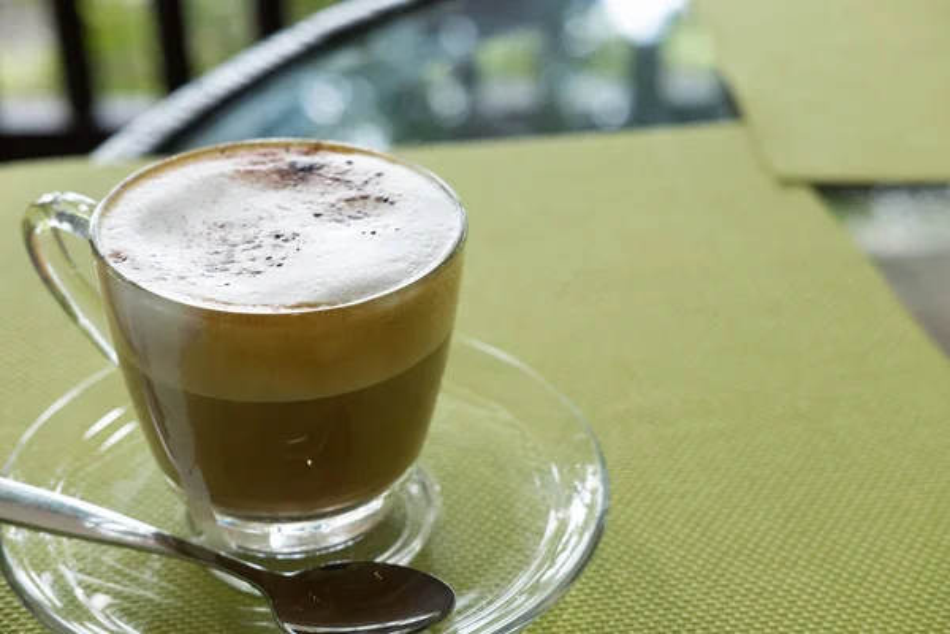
What's the actual width across the glass coffee cup? Reply in plain English. Answer: The real width of the glass coffee cup is roughly 84 millimetres.
Distance of the clear glass handle near x=64, y=263 relative to the glass coffee cup near x=271, y=327? Reply in plain English. Answer: The 3D distance between the glass coffee cup near x=271, y=327 and the clear glass handle near x=64, y=263 comes to 83 millimetres.
The milk foam: how long? Reply in plain English. Answer: At its longest, the milk foam measures roughly 81 millimetres.
Depth of the clear glass handle near x=64, y=263 from the viewer? Reply in plain English. Answer: The clear glass handle near x=64, y=263 appears at a camera distance of 420 millimetres.
